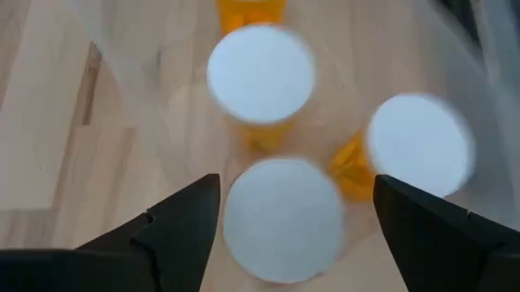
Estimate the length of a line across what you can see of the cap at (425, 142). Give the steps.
True span ≈ 4.6 cm
Opposite edges: (371, 121), (474, 161)
Apparent span = sqrt((474 - 371)^2 + (161 - 121)^2) = 110 px
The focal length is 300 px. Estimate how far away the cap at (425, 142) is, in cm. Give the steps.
Depth = focal length * true span / apparent span = 300 * 4.6 / 110 = 12.5 cm
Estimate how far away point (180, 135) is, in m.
0.187
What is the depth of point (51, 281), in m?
0.035
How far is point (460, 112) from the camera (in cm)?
20.8
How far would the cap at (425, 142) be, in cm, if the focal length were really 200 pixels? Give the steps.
Depth = focal length * true span / apparent span = 200 * 4.6 / 110 = 8.4 cm
